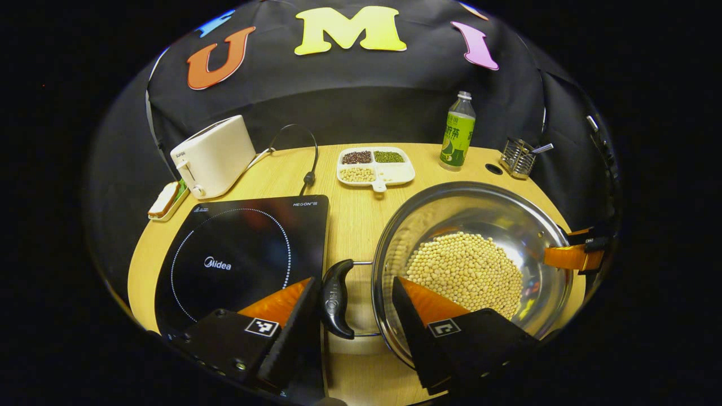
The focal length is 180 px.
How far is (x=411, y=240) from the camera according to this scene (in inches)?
7.84

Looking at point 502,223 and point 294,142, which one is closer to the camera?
point 502,223

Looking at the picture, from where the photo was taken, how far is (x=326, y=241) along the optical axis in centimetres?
20.0

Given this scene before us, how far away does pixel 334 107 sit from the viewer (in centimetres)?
45.9

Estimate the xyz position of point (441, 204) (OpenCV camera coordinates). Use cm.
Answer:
(10.1, -0.3, 20.5)

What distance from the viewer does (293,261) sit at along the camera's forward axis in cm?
16.8

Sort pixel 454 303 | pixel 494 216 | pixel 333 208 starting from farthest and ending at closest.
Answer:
pixel 333 208, pixel 494 216, pixel 454 303

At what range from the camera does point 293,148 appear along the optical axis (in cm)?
53.4

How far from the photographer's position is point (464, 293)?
0.517 ft

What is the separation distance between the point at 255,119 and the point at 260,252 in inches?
20.21

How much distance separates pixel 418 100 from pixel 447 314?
23.60 inches

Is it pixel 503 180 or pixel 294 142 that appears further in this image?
pixel 294 142

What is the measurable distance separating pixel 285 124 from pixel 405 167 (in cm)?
40.3

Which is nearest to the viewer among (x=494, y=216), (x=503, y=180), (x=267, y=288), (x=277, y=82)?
(x=267, y=288)

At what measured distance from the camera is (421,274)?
18.4 centimetres

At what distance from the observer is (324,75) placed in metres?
0.382

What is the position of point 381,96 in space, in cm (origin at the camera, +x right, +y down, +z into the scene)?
(6.7, -37.4, 44.3)

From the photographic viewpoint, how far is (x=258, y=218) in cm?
21.3

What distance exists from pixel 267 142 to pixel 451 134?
1.765 ft

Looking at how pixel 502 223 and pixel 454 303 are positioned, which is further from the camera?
pixel 502 223

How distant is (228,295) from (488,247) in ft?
1.067

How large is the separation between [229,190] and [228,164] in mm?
70

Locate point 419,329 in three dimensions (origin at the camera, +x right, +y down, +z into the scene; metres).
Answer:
(0.033, 0.075, 0.072)
